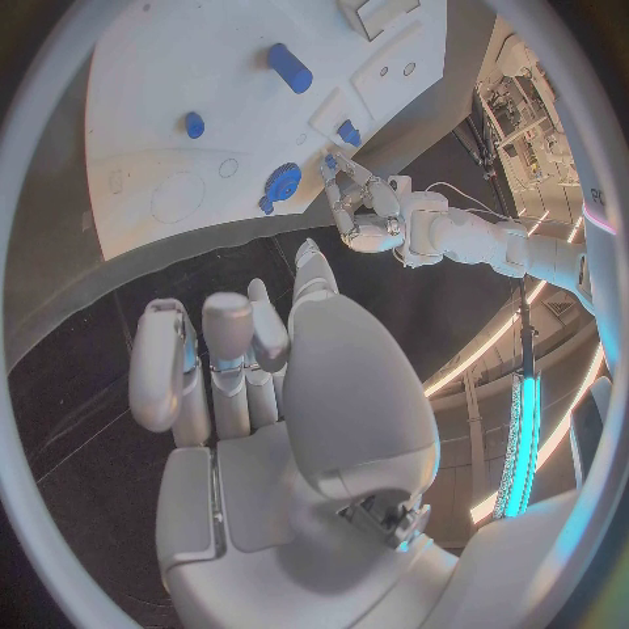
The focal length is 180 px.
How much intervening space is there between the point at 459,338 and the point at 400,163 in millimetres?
858

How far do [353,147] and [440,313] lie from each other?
0.864 meters

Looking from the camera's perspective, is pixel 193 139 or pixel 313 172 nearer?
pixel 193 139

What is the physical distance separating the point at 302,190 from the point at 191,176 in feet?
0.745

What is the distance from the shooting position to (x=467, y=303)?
2.355 feet

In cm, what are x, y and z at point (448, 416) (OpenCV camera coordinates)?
(231.7, 135.6, 217.0)

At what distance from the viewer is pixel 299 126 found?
0.556 feet

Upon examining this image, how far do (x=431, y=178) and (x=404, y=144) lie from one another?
25.8 centimetres

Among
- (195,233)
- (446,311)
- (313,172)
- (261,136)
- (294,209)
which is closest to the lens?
(261,136)

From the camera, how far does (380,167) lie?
0.419 metres

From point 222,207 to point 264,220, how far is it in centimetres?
12.4

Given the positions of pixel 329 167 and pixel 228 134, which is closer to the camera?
pixel 228 134

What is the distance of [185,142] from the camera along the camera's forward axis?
0.104 metres

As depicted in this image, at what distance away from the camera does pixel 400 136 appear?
0.303 metres

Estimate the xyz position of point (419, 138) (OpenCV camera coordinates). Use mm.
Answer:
(321, -405, 349)

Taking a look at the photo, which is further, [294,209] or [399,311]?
[399,311]

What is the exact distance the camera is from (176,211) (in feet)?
0.523

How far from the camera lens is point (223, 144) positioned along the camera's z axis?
0.134m

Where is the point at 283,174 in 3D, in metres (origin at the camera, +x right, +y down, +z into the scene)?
(-0.036, -0.162, 0.225)

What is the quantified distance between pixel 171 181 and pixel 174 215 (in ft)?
0.151

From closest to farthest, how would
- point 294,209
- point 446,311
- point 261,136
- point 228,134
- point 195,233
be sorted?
point 228,134, point 261,136, point 195,233, point 294,209, point 446,311

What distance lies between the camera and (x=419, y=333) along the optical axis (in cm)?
87.2

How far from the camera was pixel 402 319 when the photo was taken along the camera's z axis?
0.870m
